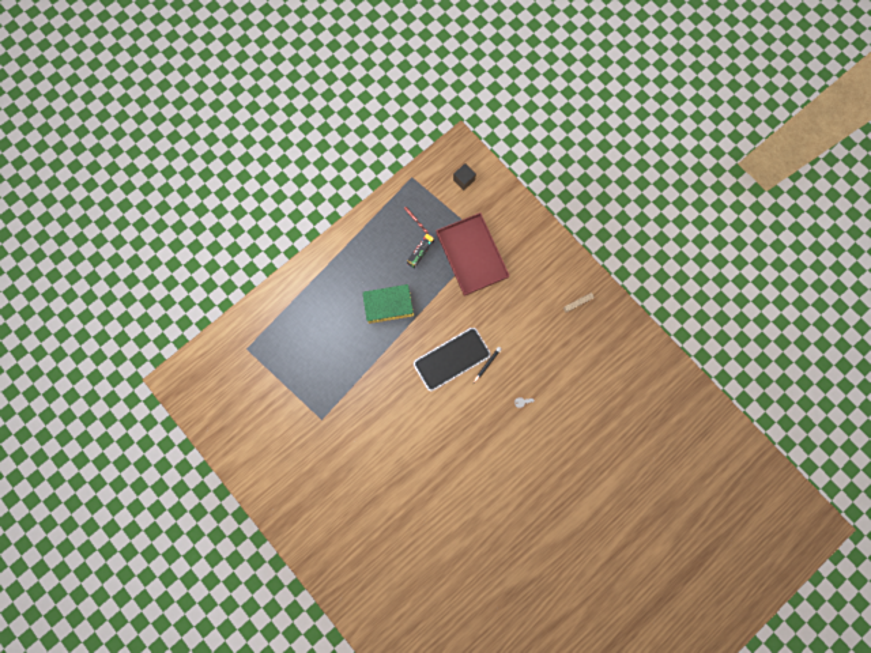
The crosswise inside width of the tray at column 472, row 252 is 9.9 cm.
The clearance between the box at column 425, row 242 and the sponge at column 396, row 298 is 4.3 cm.
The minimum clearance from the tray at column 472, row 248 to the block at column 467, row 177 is 6.5 cm.
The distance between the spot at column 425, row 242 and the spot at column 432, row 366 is 25.8 cm.
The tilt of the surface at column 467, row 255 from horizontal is 0 deg.
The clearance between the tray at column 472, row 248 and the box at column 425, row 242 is 1.2 cm.
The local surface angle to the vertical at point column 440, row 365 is 90 deg.
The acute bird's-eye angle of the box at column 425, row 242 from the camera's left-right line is 55 deg.
